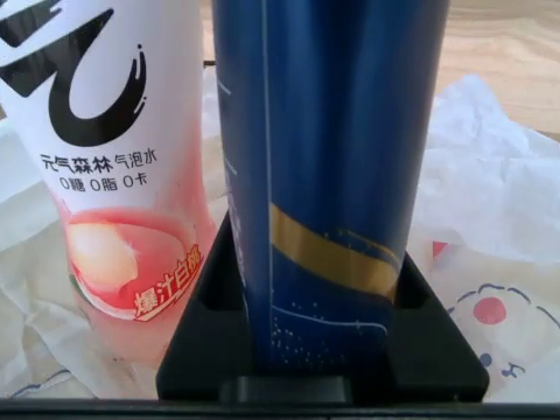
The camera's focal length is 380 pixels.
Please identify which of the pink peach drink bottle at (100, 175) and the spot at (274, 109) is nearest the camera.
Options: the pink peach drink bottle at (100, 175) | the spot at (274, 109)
the spot at (274, 109)
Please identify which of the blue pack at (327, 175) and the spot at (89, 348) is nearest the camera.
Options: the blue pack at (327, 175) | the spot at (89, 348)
the blue pack at (327, 175)
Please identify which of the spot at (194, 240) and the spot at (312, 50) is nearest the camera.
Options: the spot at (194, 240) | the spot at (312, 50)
the spot at (312, 50)
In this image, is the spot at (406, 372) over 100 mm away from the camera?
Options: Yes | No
No
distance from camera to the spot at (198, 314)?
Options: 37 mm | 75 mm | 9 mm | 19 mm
75 mm
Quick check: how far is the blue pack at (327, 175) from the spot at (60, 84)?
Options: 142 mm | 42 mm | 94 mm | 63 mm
63 mm
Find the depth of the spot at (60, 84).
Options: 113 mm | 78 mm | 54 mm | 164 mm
78 mm
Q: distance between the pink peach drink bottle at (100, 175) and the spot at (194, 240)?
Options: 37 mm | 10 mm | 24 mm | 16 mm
37 mm
